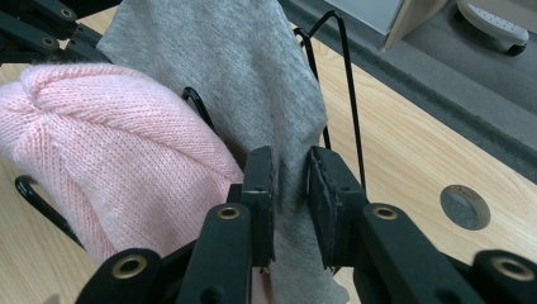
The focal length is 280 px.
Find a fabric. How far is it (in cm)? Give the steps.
Location: (133, 166)
Edge pixels: (56, 200), (174, 95)
Apparent size = √((174 - 56)² + (200 - 95)²) = 158 px
True size ≈ 5.2 cm
Distance from the camera = focal length × true size / apparent size = 280 × 5.2 / 158 = 9.2 cm
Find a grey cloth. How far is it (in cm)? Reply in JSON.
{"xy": [215, 46], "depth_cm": 12.1}
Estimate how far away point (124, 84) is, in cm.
9.6
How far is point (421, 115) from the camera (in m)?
0.346
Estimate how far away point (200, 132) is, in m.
0.103
